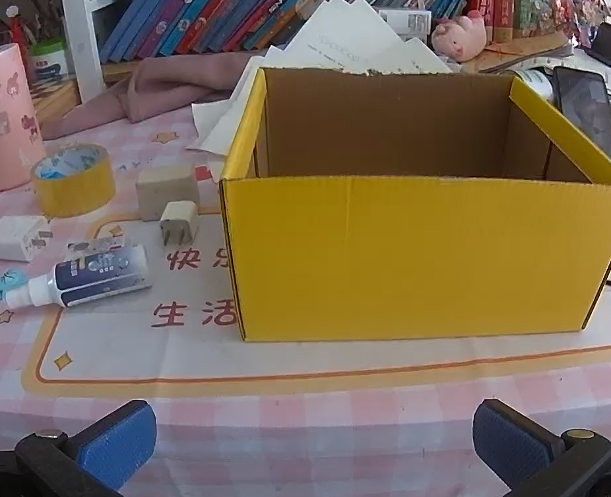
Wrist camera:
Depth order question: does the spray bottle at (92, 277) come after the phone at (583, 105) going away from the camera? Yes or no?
No
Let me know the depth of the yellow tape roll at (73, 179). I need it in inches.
17.3 in
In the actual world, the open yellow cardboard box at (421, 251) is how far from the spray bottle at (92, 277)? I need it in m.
0.230 m
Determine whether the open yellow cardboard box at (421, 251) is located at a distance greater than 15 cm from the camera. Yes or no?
Yes
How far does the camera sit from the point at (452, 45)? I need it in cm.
69.9 cm
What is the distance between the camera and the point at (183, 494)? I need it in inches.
12.1 in
